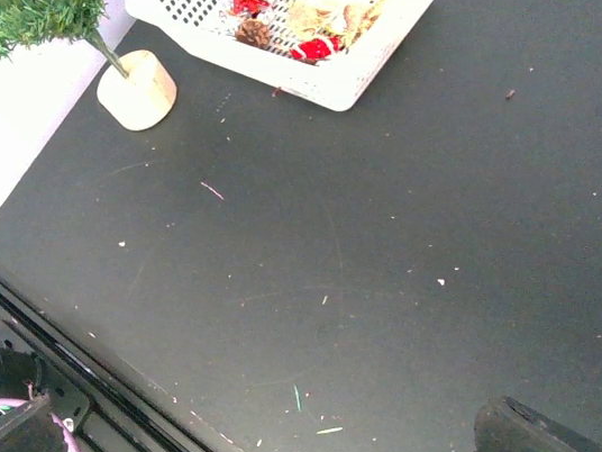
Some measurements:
If the robot picked up the basket near [352, 84], it would carry it to the black rail near [128, 430] by moving it to the left in the frame.
In image terms, the vertical direction the basket near [352, 84] must move to reach the black rail near [128, 430] is down.
